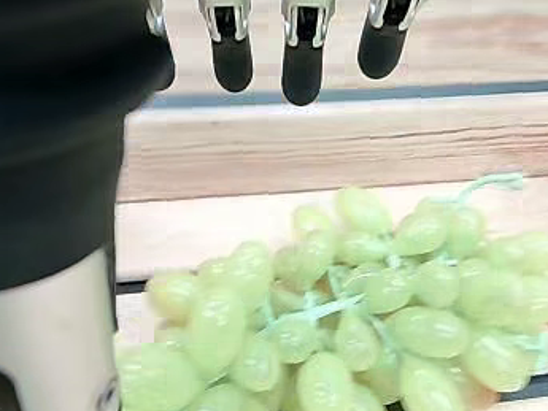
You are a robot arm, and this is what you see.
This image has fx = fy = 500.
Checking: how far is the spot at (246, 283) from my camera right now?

9 inches

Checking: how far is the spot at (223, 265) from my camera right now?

9 inches

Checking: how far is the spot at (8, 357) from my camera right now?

2 inches

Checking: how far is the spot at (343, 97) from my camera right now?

12 inches

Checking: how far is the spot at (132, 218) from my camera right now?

13 inches

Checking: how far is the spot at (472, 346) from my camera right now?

9 inches

